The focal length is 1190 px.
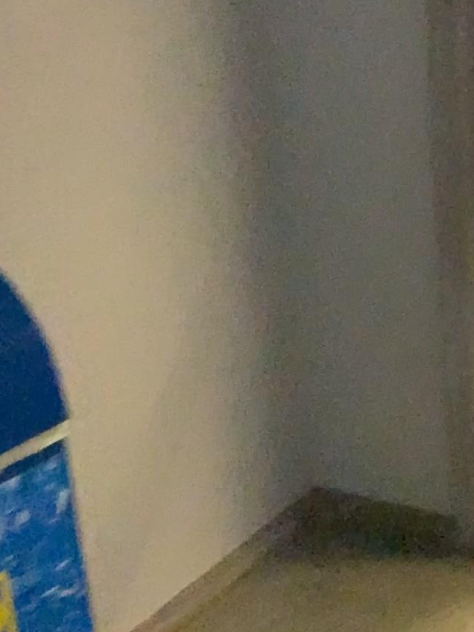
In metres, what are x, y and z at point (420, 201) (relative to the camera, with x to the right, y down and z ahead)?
(0.40, -0.25, 2.58)

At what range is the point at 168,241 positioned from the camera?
2511 mm

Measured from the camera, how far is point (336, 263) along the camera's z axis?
9.01 ft

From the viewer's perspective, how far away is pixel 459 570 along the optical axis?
2.72 m

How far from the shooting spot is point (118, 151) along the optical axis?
92.6 inches

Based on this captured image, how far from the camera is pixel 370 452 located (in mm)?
2861

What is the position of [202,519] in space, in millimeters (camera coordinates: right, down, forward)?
(-77, 459, 2715)

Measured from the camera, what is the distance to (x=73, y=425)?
91.7 inches

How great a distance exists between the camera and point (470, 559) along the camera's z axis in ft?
9.01

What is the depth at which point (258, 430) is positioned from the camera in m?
2.86

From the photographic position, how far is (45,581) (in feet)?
4.91
